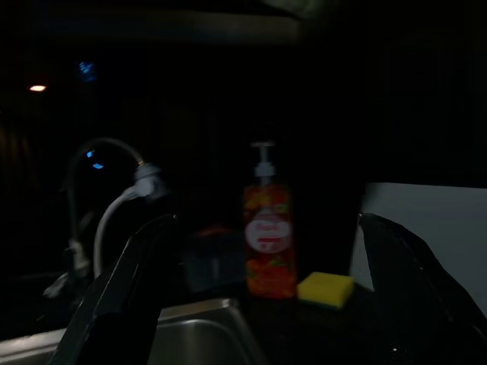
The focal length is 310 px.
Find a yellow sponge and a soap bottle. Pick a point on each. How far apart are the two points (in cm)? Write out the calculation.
Yellow sponge: at (326, 289), depth ≈ 48.6 cm
Soap bottle: at (268, 243), depth ≈ 50.2 cm
Offset across the image ≈ 11.6 cm
Depth offset = 50.2 − 48.6 = 1.6 cm
Straight-line distance = √(offset across the image² + depth offset²) = √(11.6² + 1.6²) = 11.7 cm
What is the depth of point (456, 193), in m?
0.411
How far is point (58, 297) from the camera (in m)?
0.549
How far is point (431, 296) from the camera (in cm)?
6.9
